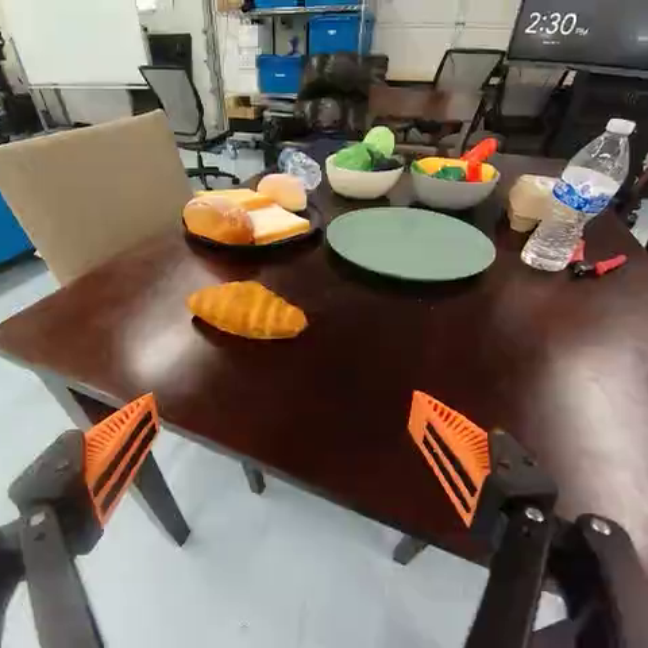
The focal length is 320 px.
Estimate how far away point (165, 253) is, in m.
0.52
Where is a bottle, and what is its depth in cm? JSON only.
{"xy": [582, 196], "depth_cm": 38.2}
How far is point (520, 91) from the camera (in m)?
2.53
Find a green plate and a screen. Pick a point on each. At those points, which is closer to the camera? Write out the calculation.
Green plate: at (413, 243), depth ≈ 53.0 cm
Screen: at (616, 33), depth ≈ 201.0 cm
Compare the depths: 53.0 < 201.0
Closer to the camera: green plate
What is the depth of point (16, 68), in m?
4.08
